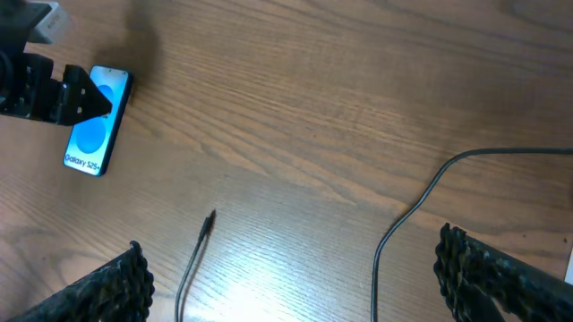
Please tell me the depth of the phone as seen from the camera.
41.1 centimeters
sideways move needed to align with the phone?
27.2 centimeters to the left
